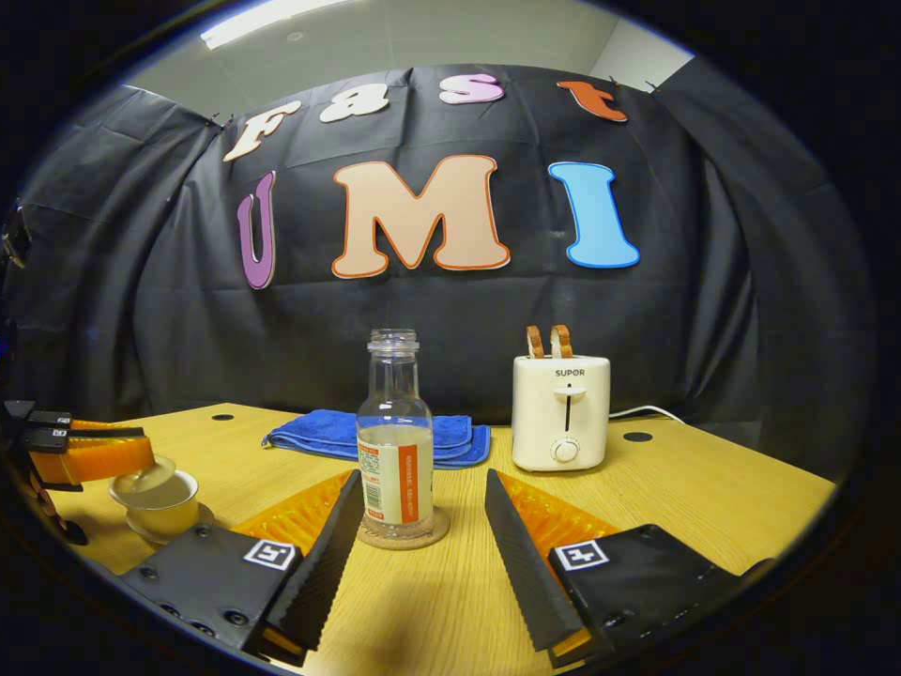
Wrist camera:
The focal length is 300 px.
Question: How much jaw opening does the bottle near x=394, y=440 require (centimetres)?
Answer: 5.8 cm

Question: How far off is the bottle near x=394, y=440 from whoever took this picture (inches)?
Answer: 8.3 in

